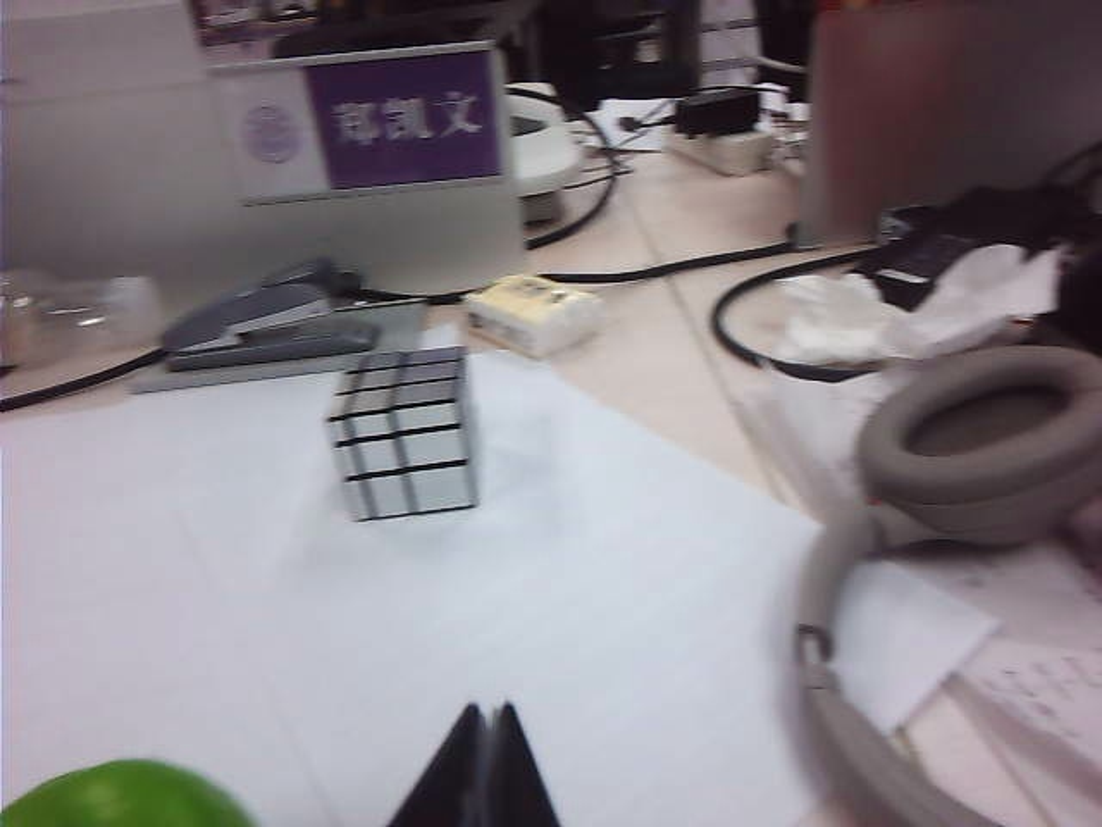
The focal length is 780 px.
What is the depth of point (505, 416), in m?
0.436
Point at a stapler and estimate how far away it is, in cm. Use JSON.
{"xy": [260, 321], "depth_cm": 50.7}
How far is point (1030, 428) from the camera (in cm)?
30.8
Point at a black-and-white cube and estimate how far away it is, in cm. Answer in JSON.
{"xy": [405, 436], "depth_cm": 34.4}
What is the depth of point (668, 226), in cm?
68.2
